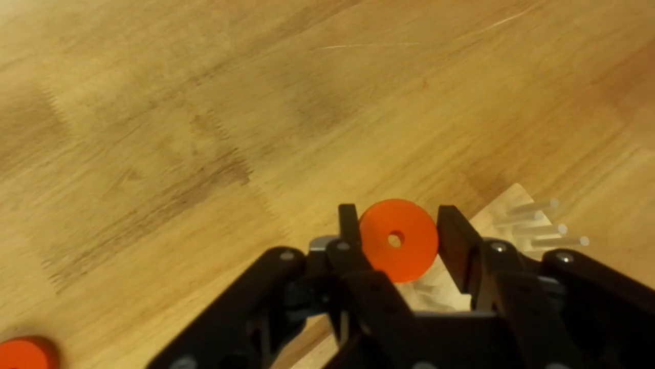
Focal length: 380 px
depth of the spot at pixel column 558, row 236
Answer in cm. roughly 26.8 centimeters
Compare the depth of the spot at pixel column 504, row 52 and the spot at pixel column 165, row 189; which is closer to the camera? the spot at pixel column 165, row 189
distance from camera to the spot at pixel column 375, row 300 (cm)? roughly 9.1 centimeters
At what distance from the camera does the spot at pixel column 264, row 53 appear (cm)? roughly 27.5 centimeters
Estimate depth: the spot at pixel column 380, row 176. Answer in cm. roughly 27.0 centimeters
